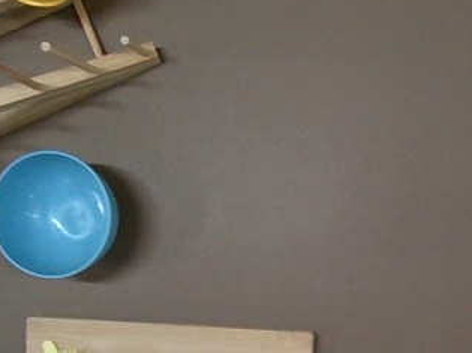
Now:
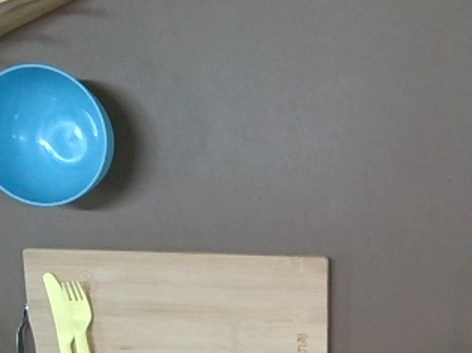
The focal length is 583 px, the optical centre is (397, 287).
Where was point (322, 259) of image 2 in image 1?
[308, 334]
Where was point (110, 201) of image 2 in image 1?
[110, 274]
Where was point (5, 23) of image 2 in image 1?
[29, 114]
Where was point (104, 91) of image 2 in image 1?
[113, 175]
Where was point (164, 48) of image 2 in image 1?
[169, 137]
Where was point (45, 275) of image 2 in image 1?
[45, 343]
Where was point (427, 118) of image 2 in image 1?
[410, 204]
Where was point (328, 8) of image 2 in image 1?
[321, 103]
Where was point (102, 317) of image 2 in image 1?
out of view
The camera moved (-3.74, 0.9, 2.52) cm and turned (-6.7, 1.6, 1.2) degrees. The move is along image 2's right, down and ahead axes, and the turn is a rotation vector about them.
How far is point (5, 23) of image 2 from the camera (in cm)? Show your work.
Match in image 1: (29, 114)
Lens distortion: too large to triangulate
Depth by eye ≈ 58.0 cm
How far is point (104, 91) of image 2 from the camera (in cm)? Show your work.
Match in image 1: (113, 175)
Lens distortion: small
With the camera's turn undone = (113, 175) rotated by (6.7, -1.6, -1.2) degrees = (81, 107)
Parallax in x = 81 - 104 = -23 px
Pixels from centre = 81 - 397 = -316 px
Depth = (focal length × move right - pixels from centre × move ahead) / parallax = (583 × (-3.74) - (-316) × 2.52) / (-23) = (-2180.42 - (-796.32)) / (-23) = -1384.1 / (-23) = 60.2 cm
